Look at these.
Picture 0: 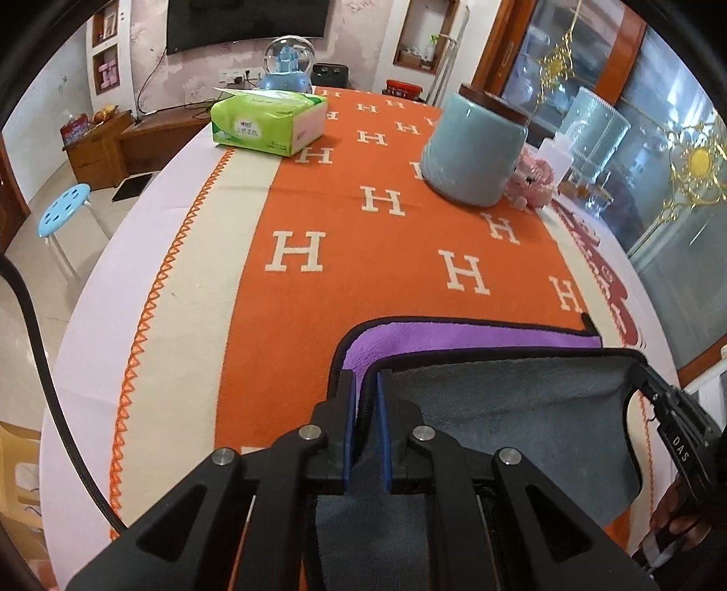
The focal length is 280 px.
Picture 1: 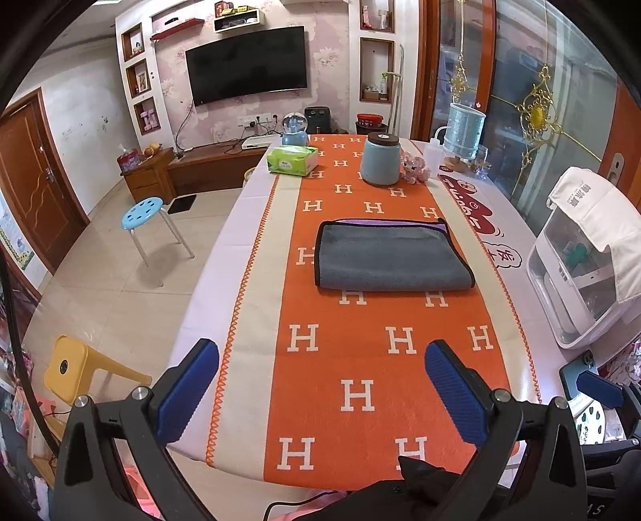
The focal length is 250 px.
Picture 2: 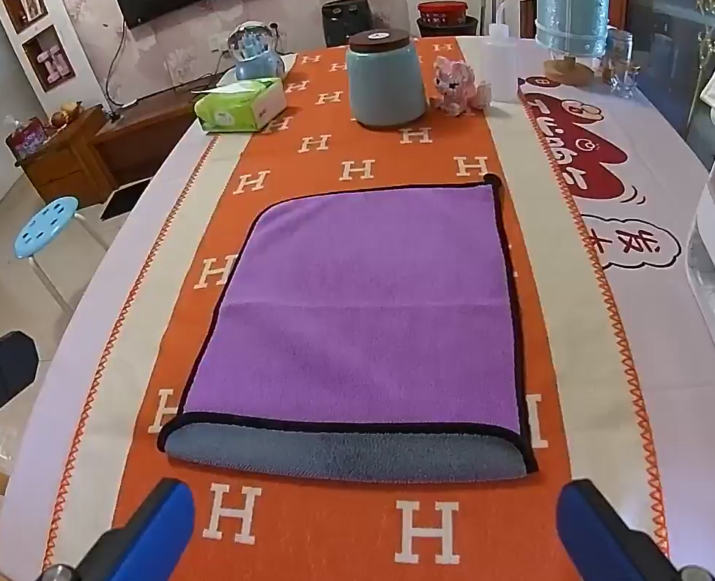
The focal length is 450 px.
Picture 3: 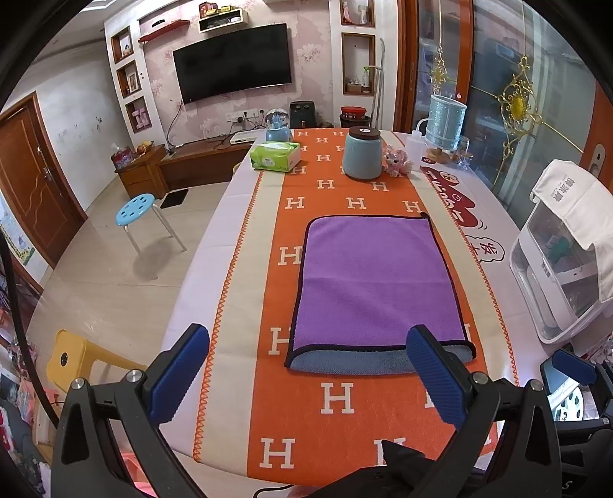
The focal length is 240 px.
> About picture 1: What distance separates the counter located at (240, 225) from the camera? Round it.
55 centimetres.
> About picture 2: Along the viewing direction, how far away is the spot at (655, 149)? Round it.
55 centimetres.
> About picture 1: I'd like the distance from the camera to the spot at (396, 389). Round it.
30 centimetres.
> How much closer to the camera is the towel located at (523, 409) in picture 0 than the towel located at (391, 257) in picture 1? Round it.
29 centimetres.
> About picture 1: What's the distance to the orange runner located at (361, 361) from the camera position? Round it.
34 centimetres.
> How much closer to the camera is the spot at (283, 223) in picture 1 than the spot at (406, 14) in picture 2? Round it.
138 centimetres.
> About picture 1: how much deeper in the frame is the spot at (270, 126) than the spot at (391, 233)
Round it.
152 centimetres.
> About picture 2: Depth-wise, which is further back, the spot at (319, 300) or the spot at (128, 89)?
The spot at (128, 89).
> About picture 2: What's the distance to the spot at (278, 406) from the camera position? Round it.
36 centimetres.
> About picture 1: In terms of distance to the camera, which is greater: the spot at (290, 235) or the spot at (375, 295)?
The spot at (290, 235).
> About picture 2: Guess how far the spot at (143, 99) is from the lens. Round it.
231 centimetres.
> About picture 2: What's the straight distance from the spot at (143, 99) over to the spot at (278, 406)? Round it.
263 centimetres.
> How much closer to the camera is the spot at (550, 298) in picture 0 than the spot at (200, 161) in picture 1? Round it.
165 centimetres.
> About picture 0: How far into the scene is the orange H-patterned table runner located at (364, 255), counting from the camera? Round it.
23 centimetres.
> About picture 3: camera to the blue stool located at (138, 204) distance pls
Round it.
120 centimetres.
